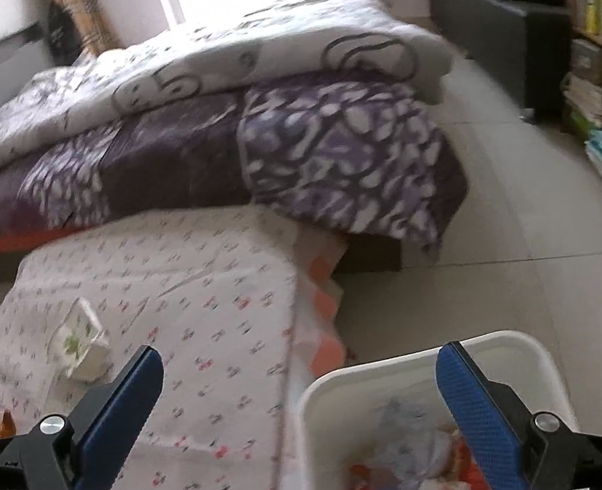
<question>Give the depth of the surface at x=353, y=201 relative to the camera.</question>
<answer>~47.3 cm</answer>
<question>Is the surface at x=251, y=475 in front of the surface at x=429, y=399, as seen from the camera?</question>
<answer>yes</answer>
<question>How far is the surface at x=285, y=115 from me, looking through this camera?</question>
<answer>~47.5 cm</answer>
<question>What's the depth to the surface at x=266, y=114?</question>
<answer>~48.8 cm</answer>
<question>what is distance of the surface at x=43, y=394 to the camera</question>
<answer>~32.8 cm</answer>
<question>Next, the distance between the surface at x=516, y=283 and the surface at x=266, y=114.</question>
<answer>~54.3 cm</answer>
